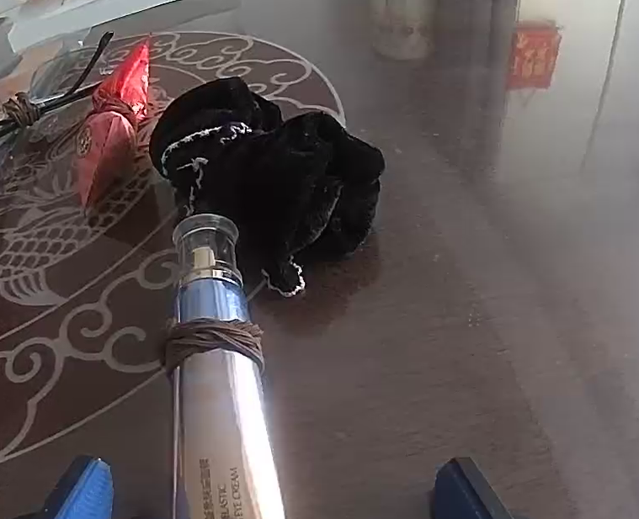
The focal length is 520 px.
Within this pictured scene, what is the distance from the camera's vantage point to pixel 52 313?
168mm

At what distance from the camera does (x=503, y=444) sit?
127mm

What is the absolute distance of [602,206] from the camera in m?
0.189

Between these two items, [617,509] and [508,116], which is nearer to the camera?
[617,509]

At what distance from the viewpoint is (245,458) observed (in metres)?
0.104

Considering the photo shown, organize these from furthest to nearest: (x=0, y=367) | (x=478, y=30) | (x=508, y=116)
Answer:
(x=478, y=30) > (x=508, y=116) > (x=0, y=367)

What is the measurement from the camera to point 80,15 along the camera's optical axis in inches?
14.82

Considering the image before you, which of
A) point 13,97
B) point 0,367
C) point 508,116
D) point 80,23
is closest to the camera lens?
point 0,367

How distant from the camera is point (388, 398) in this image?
0.139 meters

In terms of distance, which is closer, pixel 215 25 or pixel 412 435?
pixel 412 435

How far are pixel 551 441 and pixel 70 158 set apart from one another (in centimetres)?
24.1

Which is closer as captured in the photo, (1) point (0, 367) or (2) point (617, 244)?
(1) point (0, 367)

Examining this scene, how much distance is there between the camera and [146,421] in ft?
0.452

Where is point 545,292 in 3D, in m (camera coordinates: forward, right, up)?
(0.161, 0.075, -0.009)

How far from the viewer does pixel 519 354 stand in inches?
5.74

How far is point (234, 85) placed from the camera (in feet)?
0.613

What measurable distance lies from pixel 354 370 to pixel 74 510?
0.085 metres

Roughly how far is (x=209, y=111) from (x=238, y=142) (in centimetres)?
2.5

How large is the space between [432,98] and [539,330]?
0.140 meters

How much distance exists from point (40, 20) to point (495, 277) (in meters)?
0.415

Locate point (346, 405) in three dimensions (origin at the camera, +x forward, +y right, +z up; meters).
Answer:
(0.138, 0.008, -0.040)

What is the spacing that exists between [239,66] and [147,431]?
0.222 m

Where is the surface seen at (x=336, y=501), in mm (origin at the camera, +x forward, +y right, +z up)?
(120, 5, -60)
